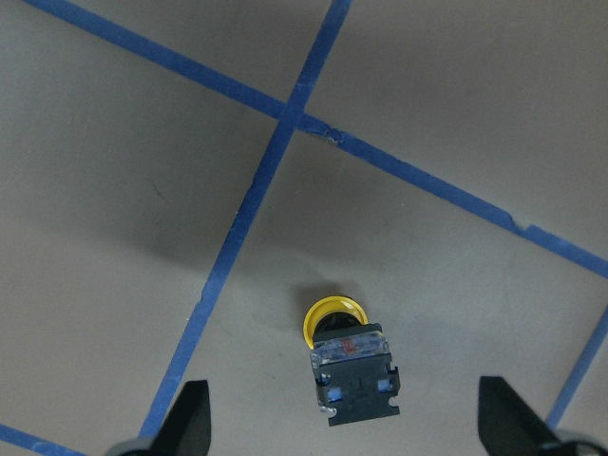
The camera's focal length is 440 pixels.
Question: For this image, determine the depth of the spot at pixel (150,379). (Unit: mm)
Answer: roughly 262 mm

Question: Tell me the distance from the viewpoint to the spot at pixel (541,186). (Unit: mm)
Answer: roughly 266 mm

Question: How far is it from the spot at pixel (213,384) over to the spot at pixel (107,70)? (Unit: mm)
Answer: roughly 188 mm

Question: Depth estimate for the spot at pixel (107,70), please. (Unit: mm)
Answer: roughly 236 mm

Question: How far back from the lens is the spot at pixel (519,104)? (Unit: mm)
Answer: roughly 258 mm

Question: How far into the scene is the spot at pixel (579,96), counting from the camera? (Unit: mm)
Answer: roughly 261 mm

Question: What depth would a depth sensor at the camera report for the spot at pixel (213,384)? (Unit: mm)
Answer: roughly 266 mm

